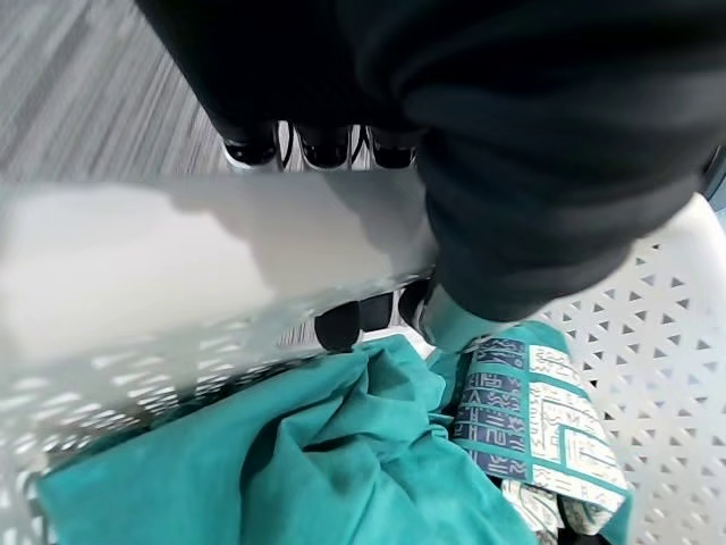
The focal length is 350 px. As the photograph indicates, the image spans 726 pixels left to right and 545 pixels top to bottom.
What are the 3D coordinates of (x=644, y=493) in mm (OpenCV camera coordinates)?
(155, 112, 198)

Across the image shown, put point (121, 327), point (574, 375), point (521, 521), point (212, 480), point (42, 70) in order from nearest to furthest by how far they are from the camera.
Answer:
point (121, 327) → point (212, 480) → point (521, 521) → point (574, 375) → point (42, 70)

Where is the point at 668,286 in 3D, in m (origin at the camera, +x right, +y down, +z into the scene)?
(0.156, -0.003, 0.184)

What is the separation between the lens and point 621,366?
0.673ft

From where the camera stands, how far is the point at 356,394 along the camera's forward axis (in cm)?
15.8

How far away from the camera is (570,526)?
177 mm

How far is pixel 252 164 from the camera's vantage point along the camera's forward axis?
0.10 m

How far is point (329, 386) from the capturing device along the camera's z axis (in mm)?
153

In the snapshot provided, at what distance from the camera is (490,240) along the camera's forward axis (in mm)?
60

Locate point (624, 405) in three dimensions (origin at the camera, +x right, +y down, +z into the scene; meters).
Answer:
(0.148, 0.065, 0.205)

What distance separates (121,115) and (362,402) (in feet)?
2.84

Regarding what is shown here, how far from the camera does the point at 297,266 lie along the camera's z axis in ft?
0.24

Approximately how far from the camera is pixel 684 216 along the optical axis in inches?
6.87

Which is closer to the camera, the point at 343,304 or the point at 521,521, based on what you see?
the point at 343,304

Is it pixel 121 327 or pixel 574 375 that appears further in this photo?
pixel 574 375

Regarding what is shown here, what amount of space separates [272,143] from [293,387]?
9.2cm

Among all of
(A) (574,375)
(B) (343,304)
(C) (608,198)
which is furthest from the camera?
(A) (574,375)

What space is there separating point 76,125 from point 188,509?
845mm

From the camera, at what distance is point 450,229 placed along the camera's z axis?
0.07m

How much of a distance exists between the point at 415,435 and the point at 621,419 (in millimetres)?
132

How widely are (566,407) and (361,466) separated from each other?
12.9 centimetres

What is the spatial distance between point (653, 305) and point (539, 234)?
0.19 meters
